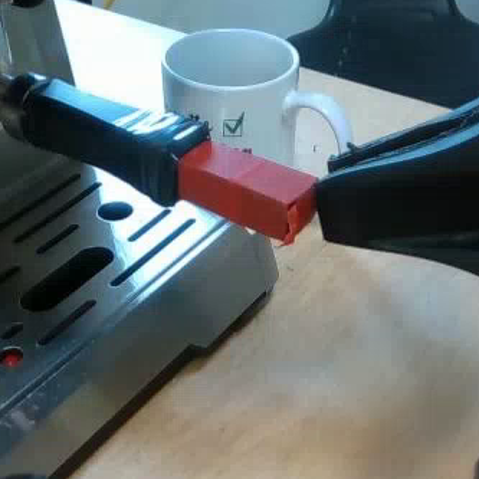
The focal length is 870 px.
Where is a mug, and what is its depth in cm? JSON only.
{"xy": [235, 92], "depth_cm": 48.2}
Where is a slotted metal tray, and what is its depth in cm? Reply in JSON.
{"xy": [62, 299], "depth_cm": 41.7}
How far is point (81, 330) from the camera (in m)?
0.386
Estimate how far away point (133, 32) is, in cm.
76.3
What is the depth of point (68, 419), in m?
0.366
